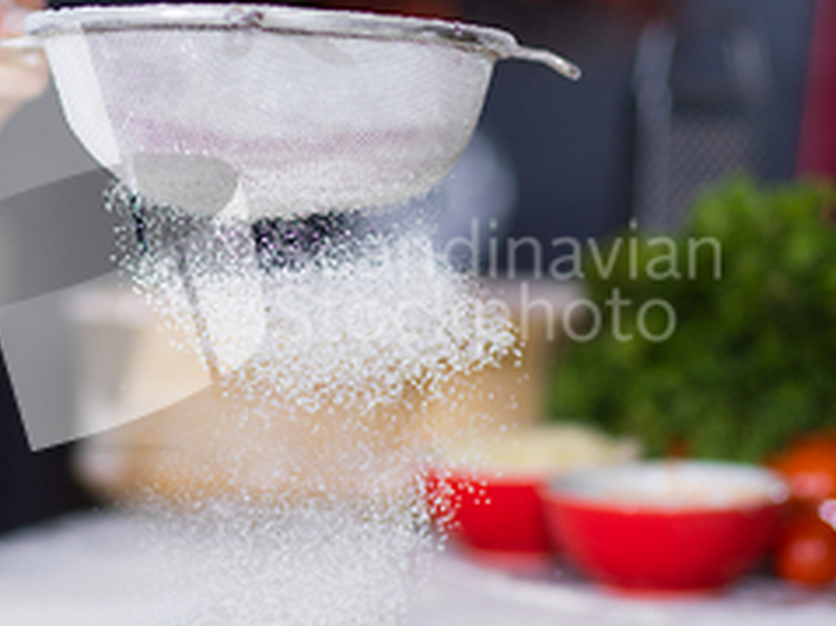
The estimate for the length of the red bowl at pixel x=666, y=522 is 0.12 m.
Out of the metal sieve and the fresh herb, the one further from the camera is the fresh herb.
In the real scene, the red bowl at pixel x=666, y=522 and the fresh herb at pixel x=767, y=323 are separated by 0.15 m, point to point.
